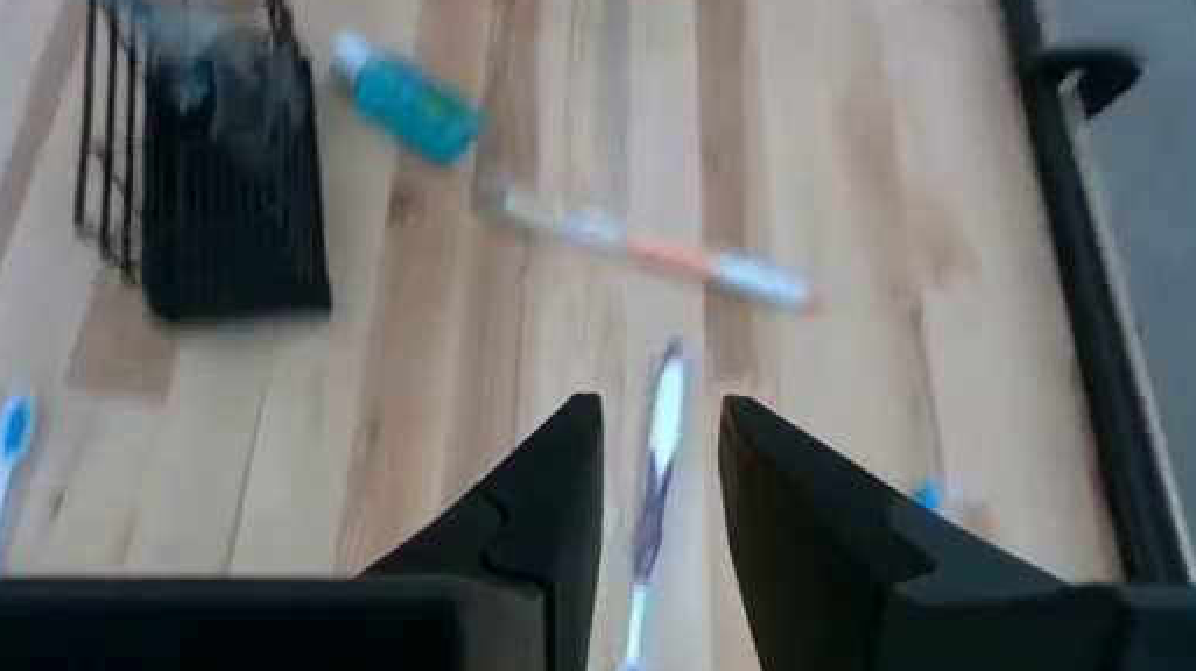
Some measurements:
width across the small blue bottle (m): 0.04
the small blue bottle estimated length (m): 0.09
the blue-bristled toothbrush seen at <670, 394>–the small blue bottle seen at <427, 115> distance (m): 0.20
